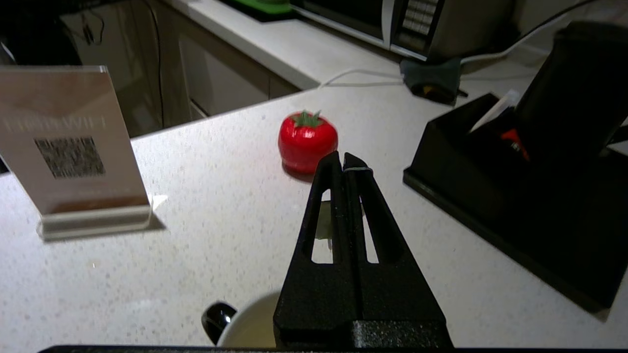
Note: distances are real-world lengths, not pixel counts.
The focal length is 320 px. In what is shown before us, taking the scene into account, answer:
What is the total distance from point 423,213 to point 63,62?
3.948ft

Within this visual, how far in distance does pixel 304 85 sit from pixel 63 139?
0.483 metres

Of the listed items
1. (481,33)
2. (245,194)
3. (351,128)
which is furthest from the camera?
(481,33)

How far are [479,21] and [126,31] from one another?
1.425 metres

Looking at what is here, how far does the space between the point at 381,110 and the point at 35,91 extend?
0.476 m

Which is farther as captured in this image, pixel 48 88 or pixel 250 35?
pixel 250 35

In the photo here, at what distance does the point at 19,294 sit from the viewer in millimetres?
267

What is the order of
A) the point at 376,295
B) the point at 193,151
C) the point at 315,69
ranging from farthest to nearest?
1. the point at 315,69
2. the point at 193,151
3. the point at 376,295

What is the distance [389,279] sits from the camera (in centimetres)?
7.8

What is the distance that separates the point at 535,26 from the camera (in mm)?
805

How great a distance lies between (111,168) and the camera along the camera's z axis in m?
0.306

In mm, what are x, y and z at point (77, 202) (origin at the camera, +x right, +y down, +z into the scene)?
(-238, 27, 320)

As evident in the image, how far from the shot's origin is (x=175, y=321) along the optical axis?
26.4 cm

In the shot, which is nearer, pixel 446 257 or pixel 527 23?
pixel 446 257

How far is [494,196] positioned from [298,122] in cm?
23.7

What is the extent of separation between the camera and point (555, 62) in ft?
1.415

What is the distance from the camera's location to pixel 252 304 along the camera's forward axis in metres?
0.182

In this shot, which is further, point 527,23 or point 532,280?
point 527,23

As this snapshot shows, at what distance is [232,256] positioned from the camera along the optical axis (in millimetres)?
319

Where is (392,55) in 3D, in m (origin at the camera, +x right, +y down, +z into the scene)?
(0.196, -0.302, 0.806)

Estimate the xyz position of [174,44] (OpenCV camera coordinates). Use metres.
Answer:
(-0.535, -0.507, 1.237)

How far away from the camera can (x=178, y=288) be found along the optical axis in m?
0.287

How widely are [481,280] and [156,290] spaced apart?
1.042 ft
